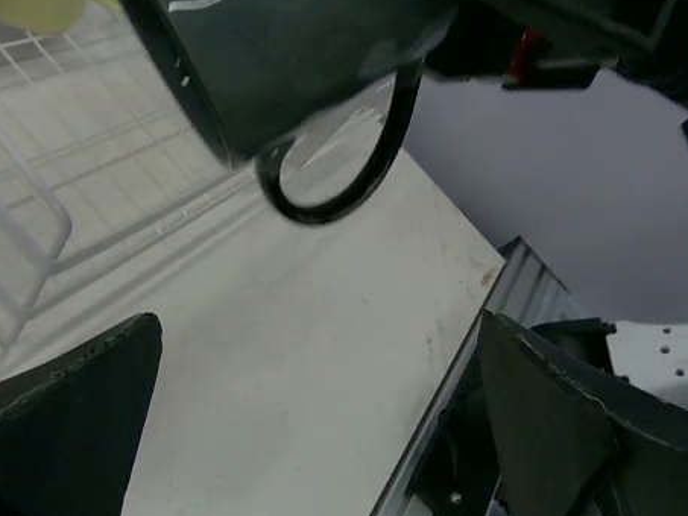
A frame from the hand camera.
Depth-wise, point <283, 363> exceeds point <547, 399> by 34.8 cm.
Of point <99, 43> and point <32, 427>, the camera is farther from point <99, 43>.
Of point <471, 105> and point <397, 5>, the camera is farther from point <471, 105>.
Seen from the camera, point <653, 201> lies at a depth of 66.2 cm.
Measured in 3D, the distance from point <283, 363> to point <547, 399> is 36.2 cm.
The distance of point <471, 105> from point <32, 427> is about 67.4 cm.
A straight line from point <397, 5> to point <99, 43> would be 44.3 cm long.
